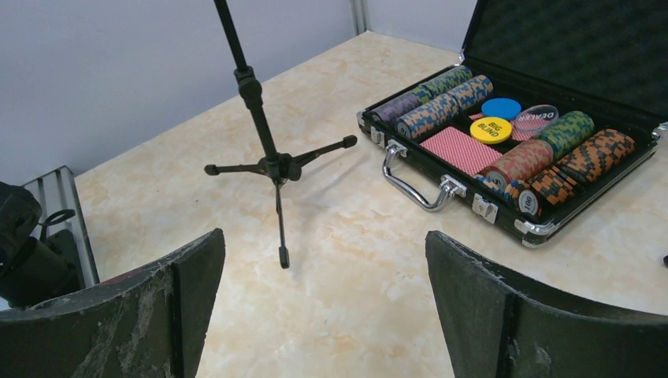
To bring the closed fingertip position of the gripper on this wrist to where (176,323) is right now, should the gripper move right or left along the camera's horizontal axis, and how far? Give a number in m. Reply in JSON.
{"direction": "left", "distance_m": 0.043}

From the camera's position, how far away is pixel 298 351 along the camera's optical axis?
12.12 inches

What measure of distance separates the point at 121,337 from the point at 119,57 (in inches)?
26.80

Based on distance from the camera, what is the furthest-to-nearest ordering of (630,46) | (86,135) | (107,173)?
(86,135) > (107,173) > (630,46)

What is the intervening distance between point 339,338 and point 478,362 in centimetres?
23.1

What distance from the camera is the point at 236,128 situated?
611mm

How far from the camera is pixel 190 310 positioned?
4.33 inches

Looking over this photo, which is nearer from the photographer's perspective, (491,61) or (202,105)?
(491,61)

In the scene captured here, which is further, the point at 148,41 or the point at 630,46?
the point at 148,41

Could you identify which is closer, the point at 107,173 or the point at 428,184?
the point at 428,184

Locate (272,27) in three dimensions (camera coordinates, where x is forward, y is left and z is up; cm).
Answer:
(74.5, 13.5, 35.9)

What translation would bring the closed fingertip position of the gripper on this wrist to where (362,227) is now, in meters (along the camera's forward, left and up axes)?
(0.248, -0.037, -0.022)

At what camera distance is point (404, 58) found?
2.274 ft

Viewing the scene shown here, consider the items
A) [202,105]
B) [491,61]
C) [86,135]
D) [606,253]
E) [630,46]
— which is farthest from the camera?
[202,105]

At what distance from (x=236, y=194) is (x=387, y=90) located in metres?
0.326

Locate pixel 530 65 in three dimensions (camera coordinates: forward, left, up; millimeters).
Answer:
(483, -281, 180)

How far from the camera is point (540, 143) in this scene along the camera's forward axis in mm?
373

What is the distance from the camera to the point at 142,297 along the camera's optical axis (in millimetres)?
83

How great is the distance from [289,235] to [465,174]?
213mm

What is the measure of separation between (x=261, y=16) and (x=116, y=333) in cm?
76.9

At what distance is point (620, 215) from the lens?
346 millimetres

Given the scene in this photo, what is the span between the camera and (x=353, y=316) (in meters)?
0.322

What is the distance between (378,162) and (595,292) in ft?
0.910

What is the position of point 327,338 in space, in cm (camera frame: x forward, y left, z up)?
(31.1, 0.6, -13.5)

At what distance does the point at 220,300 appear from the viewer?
1.188 ft

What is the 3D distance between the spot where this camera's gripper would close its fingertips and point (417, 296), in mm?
210

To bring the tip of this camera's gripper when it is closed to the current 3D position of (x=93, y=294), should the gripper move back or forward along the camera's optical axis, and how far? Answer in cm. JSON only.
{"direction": "back", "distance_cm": 6.8}
